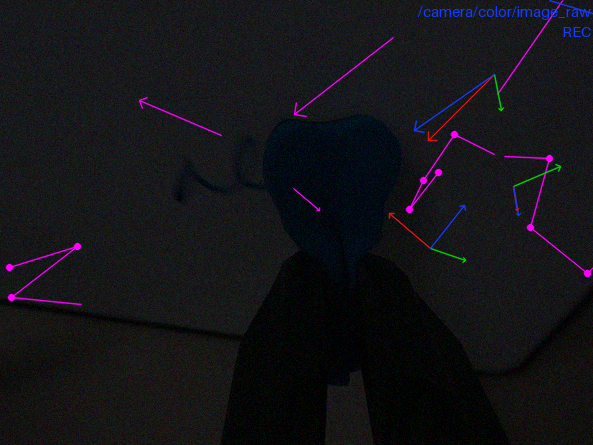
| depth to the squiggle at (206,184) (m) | 0.117 |
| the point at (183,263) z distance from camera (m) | 0.145 |
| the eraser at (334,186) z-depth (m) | 0.088 |
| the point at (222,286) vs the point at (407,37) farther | point at (222,286) |
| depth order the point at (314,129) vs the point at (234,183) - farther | point at (234,183) |
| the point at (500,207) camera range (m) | 0.102 |
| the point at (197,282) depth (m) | 0.152 |
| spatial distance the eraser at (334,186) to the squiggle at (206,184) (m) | 0.047 |
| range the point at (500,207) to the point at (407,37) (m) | 0.054 |
